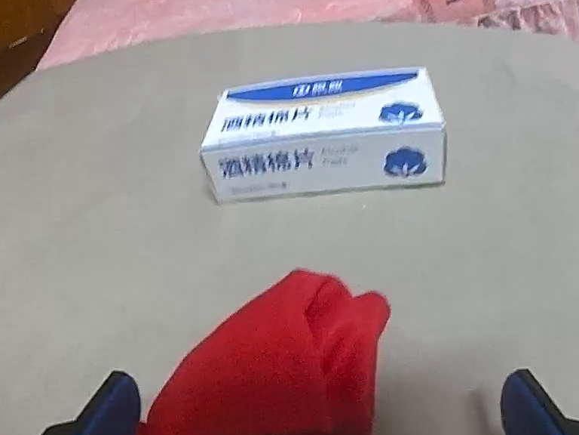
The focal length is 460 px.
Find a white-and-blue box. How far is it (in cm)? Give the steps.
Location: (359, 130)
Opposite edges: (202, 144), (444, 124)
Size in pixels = √((444 − 202)² + (144 − 124)²) = 243 px
Actual size ≈ 10.2 cm
Depth = focal length × actual size / size in pixels = 460 × 10.2 / 243 = 19.3 cm
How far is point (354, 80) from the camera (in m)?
0.209
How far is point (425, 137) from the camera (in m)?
0.181
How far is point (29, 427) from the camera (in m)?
0.140
